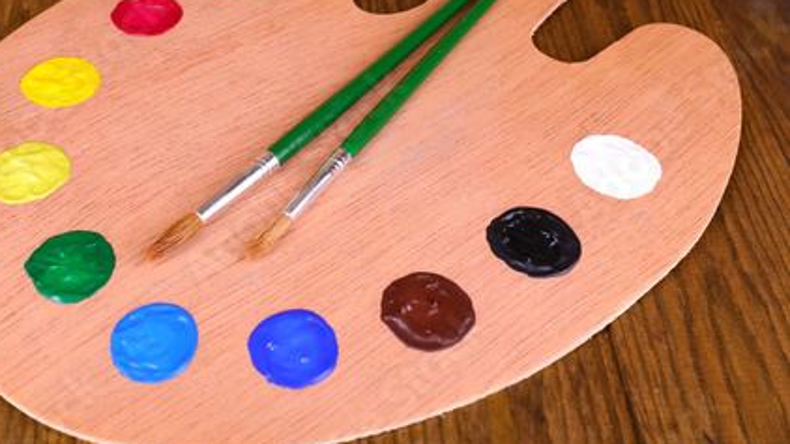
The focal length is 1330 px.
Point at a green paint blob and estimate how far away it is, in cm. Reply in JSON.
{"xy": [72, 266], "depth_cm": 42.6}
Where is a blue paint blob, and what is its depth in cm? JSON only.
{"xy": [294, 349], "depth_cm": 41.0}
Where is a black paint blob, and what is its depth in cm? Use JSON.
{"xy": [534, 242], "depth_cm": 43.7}
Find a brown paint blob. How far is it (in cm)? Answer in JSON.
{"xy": [427, 311], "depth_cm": 41.8}
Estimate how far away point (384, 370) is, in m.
0.406
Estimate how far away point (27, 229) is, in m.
0.436
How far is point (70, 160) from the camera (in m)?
0.457
